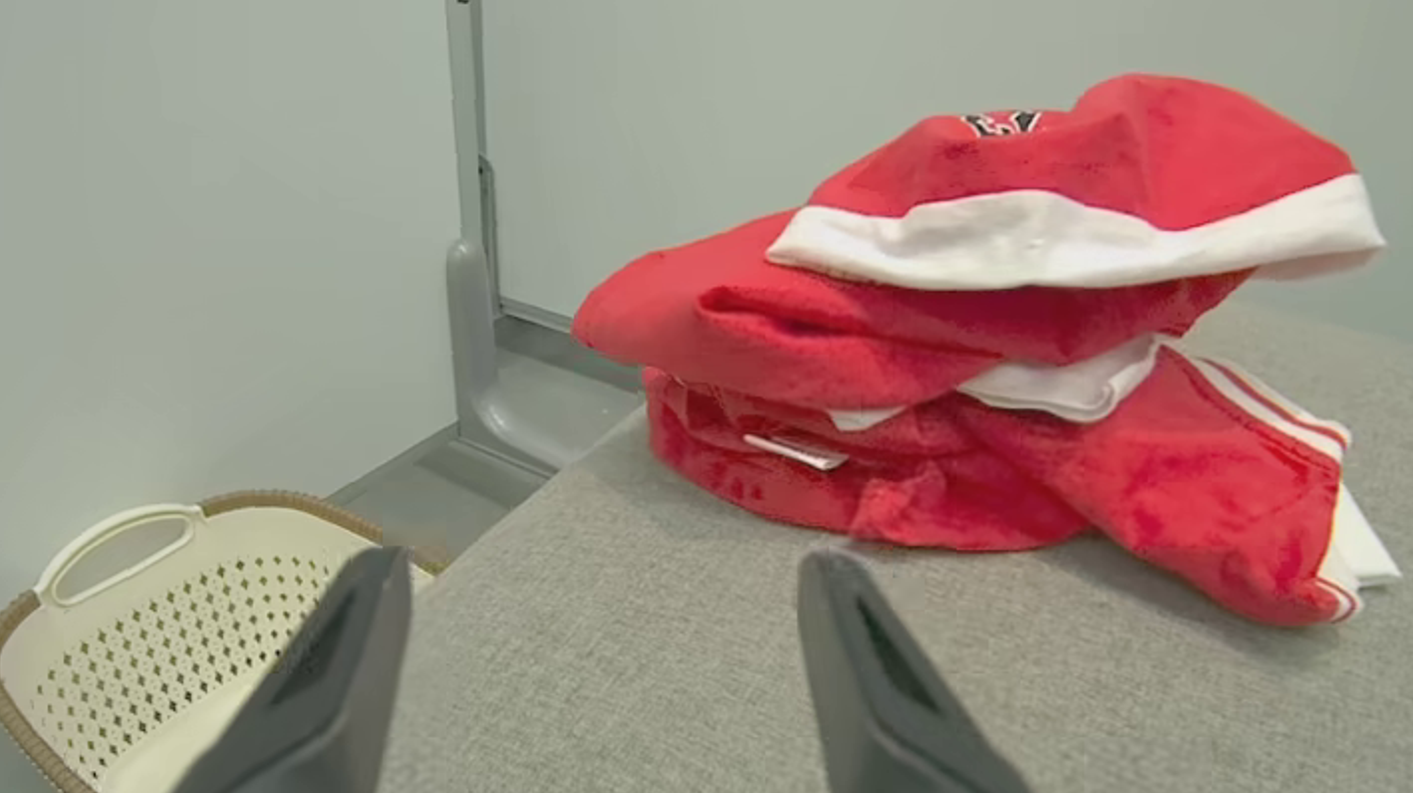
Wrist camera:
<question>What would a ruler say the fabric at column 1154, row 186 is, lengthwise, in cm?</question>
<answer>14.9 cm</answer>
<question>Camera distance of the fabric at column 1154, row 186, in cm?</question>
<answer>27.3 cm</answer>
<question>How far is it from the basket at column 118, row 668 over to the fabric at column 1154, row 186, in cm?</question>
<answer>65.1 cm</answer>
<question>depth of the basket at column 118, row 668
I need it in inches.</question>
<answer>26.3 in</answer>
